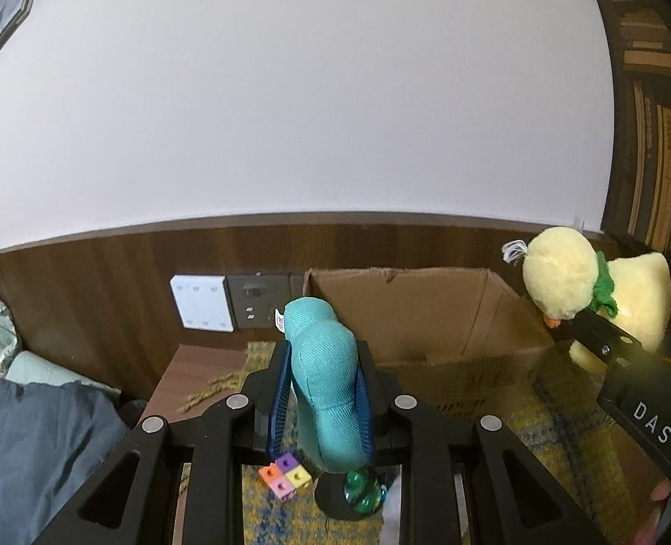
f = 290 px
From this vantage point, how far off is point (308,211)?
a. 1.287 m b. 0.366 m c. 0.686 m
b
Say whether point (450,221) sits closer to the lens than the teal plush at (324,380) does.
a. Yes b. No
b
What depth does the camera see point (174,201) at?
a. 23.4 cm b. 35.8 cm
b
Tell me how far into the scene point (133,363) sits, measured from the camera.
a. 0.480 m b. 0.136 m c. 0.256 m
a
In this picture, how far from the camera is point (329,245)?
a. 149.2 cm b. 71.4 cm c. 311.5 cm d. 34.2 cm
d
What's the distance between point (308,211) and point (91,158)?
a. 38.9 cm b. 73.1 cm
a
